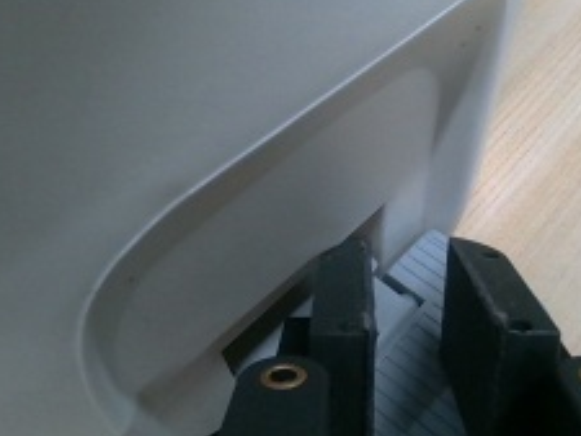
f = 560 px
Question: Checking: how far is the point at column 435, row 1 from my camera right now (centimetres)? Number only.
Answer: 6.7

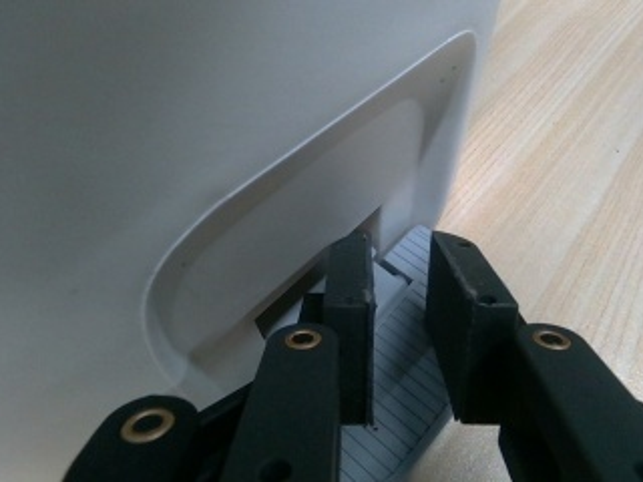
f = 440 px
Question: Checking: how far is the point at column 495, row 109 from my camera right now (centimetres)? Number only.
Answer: 17.3

